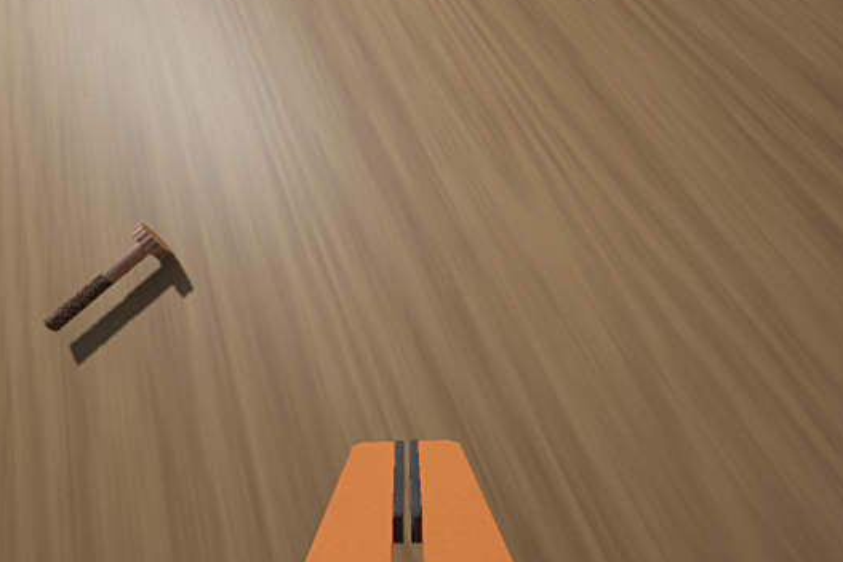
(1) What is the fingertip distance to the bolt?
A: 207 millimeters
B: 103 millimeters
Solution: B
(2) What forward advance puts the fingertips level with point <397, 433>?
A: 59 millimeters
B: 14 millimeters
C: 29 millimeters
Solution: C
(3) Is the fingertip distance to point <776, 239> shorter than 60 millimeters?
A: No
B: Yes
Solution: A
